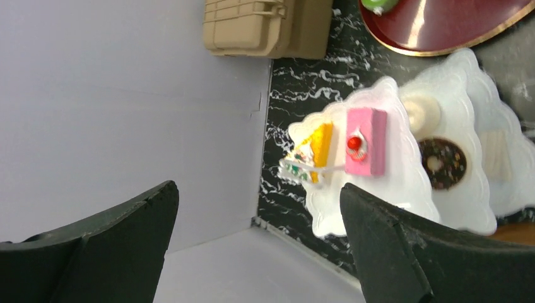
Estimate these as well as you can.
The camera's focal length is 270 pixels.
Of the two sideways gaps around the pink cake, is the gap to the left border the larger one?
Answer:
Yes.
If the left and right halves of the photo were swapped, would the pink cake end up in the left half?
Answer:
Yes.
